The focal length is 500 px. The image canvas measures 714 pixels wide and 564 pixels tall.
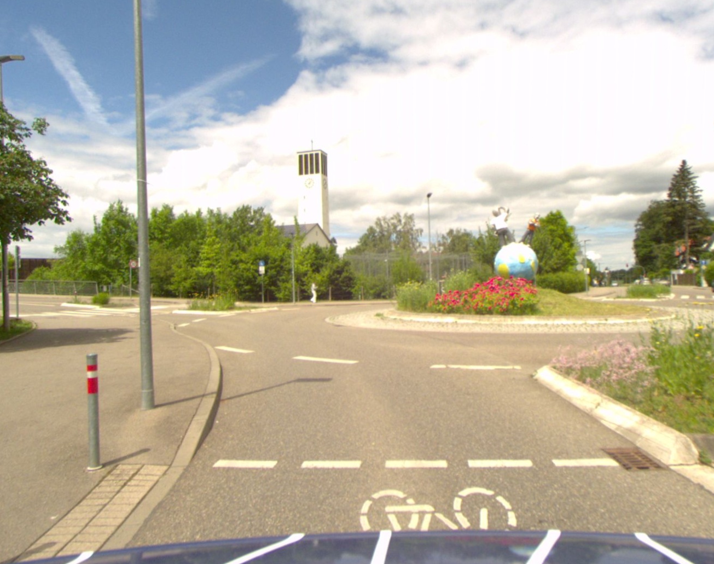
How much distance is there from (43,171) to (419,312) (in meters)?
12.8

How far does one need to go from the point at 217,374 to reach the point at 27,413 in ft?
9.23

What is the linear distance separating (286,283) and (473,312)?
23.4m

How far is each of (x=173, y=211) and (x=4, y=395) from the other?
44.3 meters

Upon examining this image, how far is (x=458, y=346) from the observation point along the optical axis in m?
11.9

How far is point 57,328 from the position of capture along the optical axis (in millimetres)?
18562

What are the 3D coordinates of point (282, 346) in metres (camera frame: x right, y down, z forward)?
(-1.90, 1.67, 13.14)

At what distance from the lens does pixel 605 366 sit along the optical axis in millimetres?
6004

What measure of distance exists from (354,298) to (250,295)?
8.45 metres

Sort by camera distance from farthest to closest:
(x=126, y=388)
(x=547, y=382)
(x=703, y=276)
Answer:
(x=703, y=276)
(x=126, y=388)
(x=547, y=382)

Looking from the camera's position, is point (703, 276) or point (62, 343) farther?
point (703, 276)

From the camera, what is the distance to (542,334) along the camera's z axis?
13.5 metres

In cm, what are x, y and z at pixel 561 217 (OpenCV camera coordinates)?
(2256, -706, 5333)

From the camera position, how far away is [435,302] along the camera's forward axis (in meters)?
18.9

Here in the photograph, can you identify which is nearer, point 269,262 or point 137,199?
point 137,199

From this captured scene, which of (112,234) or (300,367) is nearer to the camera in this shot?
(300,367)

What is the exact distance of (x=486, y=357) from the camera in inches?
390

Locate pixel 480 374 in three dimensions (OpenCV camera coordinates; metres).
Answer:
(2.11, 1.56, 8.26)

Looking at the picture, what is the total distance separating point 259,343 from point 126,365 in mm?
4086

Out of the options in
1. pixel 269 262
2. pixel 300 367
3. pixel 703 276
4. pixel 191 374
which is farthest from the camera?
pixel 703 276

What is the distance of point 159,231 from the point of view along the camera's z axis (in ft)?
156

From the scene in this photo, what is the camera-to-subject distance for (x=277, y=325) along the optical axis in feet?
64.4

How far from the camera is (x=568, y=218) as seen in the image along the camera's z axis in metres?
56.1
